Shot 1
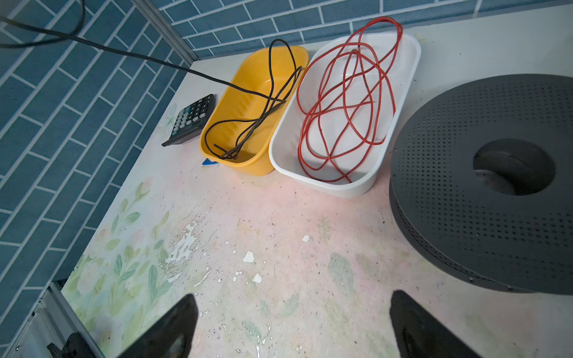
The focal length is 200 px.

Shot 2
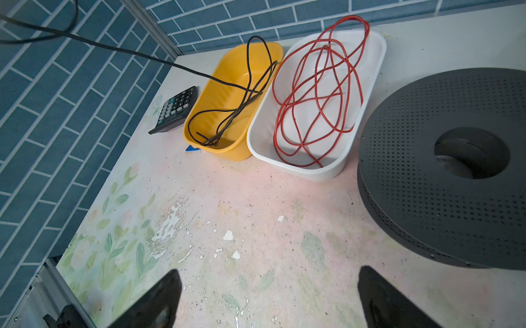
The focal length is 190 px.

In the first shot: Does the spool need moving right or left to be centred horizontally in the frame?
Left
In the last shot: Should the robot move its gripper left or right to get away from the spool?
Left
